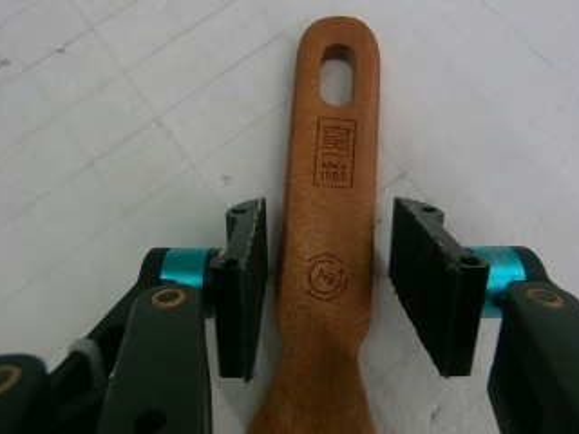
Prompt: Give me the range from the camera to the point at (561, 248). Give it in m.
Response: around 0.109 m

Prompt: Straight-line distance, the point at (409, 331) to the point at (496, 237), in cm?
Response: around 3.6 cm

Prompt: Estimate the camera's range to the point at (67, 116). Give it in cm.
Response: around 11.8 cm

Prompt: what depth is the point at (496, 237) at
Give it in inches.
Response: around 4.3 in

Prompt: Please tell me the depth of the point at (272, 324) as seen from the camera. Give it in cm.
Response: around 10.6 cm

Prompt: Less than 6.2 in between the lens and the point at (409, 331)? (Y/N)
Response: Y

